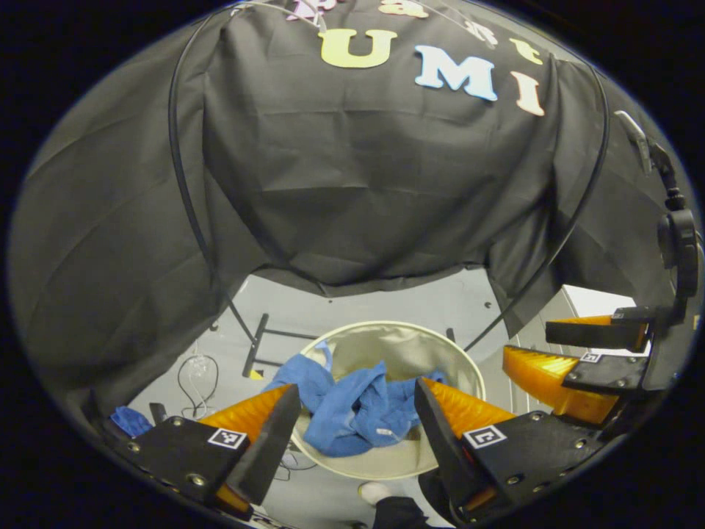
Prompt: Quick one: how much further out is pixel x=252, y=188 than pixel x=156, y=233? A rough figure will do.
Response: 216 mm

Prompt: How far off is the hamper at x=467, y=360 from whoever took this picture? A rough figure will do.
Response: 388 mm

Prompt: Say the depth of pixel x=480, y=155. A rough figure will do.
Response: 708 mm

Prompt: Estimate the real-world distance between pixel x=488, y=345 and the hamper at x=467, y=360. A rough figure will do.
Response: 700 mm

Prompt: What distance separates pixel x=396, y=197 from the camera? A rough figure will do.
Response: 846 mm

Prompt: Length of the straight line joining pixel x=156, y=233 and pixel x=480, y=155? A rough figure will do.
Response: 1270 mm

Prompt: Is it pixel x=488, y=345 or pixel x=188, y=241 that's closer to the camera?
Response: pixel x=188, y=241

